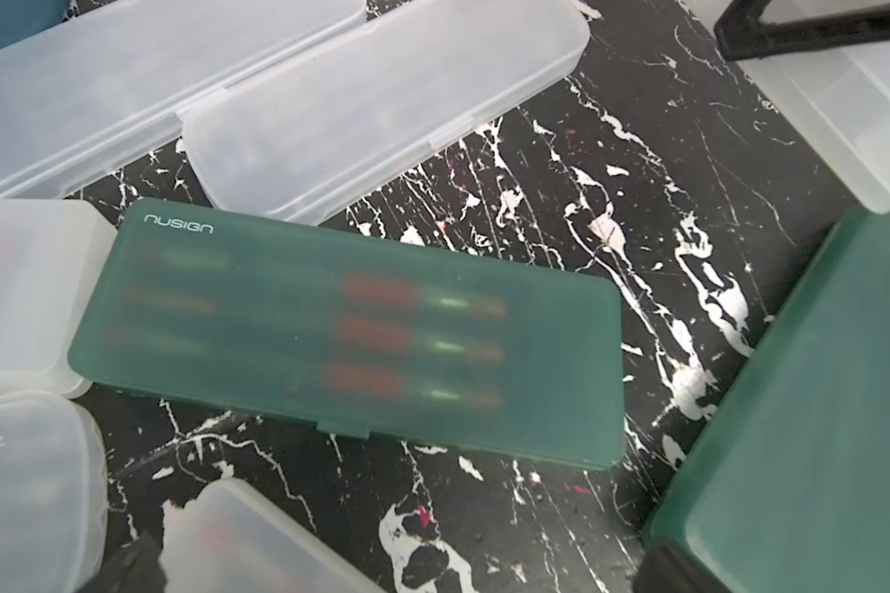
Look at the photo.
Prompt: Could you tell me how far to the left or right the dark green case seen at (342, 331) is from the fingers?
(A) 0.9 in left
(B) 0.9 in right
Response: (A) 0.9 in left

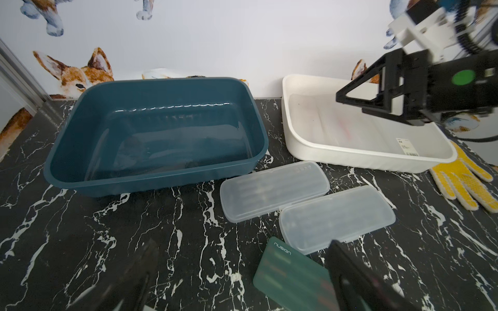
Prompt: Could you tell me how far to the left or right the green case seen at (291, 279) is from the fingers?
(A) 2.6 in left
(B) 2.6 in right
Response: (B) 2.6 in right

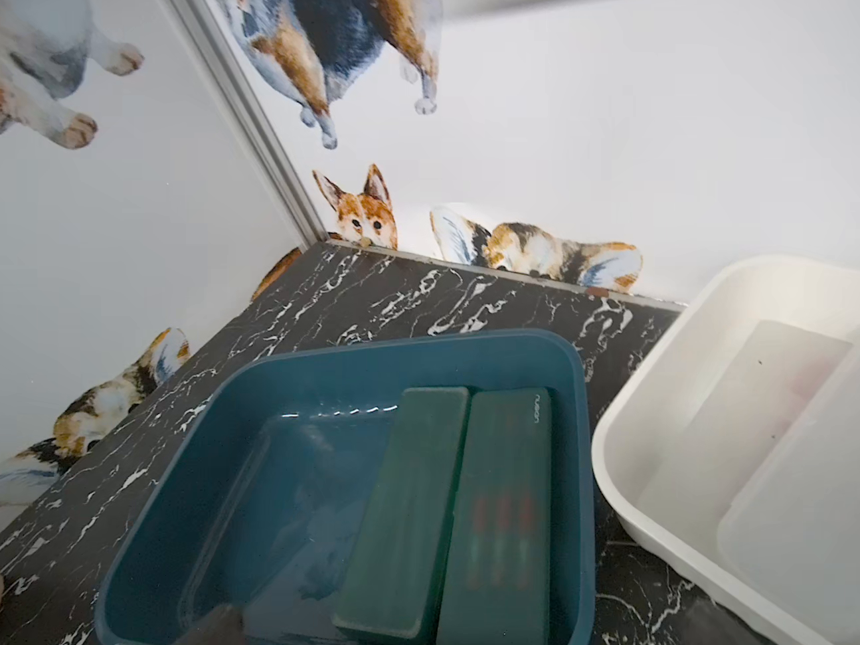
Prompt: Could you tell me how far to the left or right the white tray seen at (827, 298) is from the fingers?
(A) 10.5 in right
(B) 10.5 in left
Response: (A) 10.5 in right

